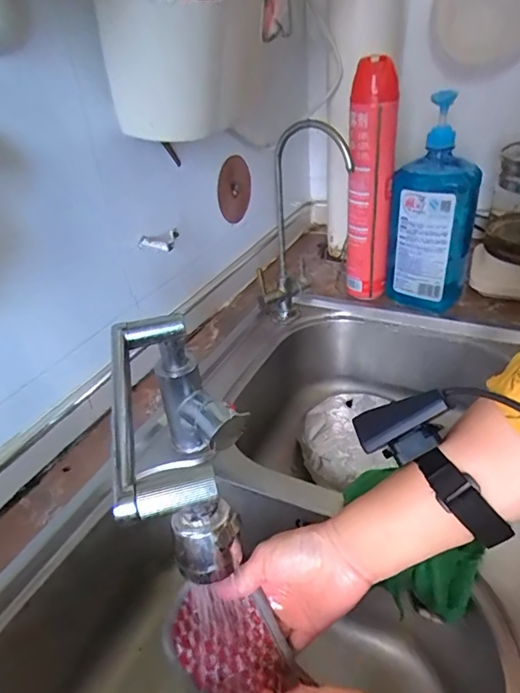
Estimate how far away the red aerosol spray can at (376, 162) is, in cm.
69.0
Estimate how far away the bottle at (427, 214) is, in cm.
66.9
